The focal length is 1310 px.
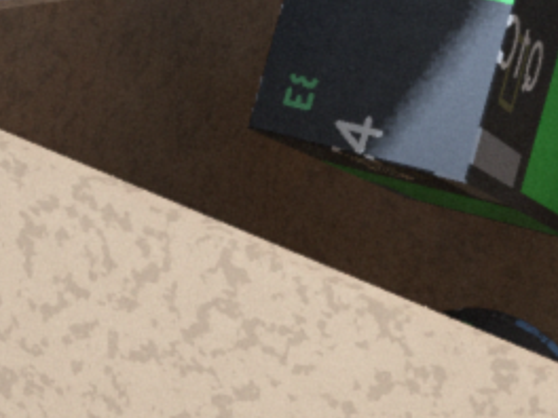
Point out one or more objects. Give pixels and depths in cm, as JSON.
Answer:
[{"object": "box", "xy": [444, 47], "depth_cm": 34.3}]

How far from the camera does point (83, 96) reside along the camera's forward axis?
15.13 inches

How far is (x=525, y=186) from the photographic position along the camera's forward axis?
1.247ft

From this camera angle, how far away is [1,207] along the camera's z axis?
0.27m

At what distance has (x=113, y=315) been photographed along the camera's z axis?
259 millimetres

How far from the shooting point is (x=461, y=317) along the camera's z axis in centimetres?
43.6

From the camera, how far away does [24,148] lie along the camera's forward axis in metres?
0.26
